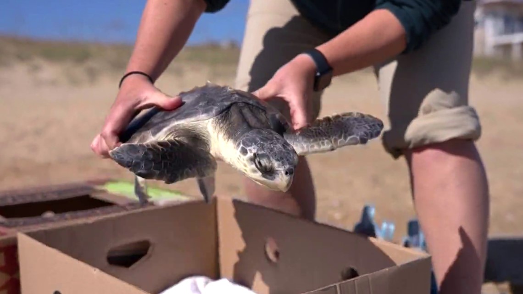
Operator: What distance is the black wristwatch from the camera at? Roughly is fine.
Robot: I'd estimate 1.4 metres.
